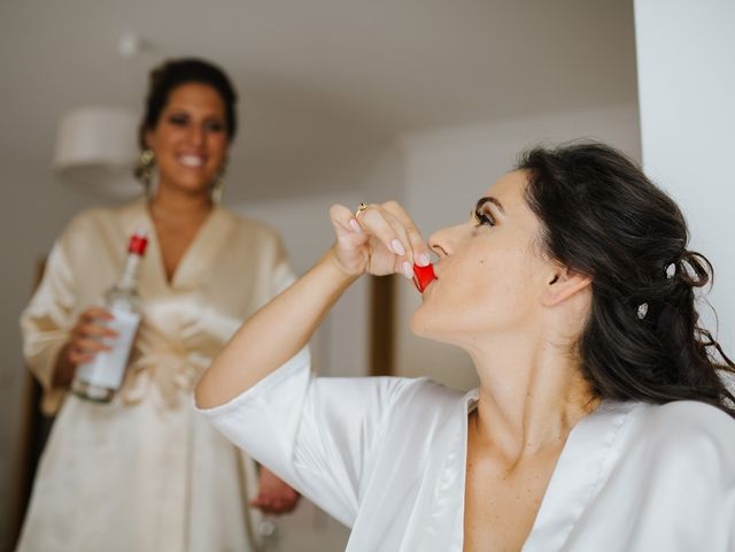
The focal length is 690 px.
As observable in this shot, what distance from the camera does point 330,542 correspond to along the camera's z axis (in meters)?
1.92

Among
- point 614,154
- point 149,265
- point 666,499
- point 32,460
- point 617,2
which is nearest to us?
point 666,499

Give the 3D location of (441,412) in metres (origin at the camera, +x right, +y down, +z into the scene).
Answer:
(0.11, 0.20, 1.01)

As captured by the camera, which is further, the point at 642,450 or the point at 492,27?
the point at 492,27

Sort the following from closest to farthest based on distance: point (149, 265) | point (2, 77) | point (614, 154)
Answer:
point (614, 154)
point (149, 265)
point (2, 77)

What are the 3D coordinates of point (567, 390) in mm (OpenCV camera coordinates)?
(274, 156, 950)

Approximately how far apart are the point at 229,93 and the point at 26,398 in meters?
2.90

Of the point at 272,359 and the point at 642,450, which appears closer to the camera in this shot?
the point at 642,450

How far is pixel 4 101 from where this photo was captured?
126 inches

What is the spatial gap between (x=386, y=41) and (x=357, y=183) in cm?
156

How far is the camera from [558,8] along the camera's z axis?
2.34 metres

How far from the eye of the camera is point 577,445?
81 cm

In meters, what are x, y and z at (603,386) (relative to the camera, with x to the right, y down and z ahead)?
(0.31, 0.15, 0.92)

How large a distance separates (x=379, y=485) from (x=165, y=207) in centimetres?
100

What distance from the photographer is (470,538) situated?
880 millimetres

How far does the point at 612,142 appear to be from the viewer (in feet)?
10.1

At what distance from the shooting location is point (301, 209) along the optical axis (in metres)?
4.46

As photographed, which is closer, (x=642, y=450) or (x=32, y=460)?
(x=642, y=450)

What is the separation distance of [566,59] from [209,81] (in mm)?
1547

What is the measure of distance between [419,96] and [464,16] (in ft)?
2.19

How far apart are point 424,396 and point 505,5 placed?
5.58 feet

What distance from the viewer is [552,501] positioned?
0.77 meters

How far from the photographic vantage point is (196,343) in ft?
4.99
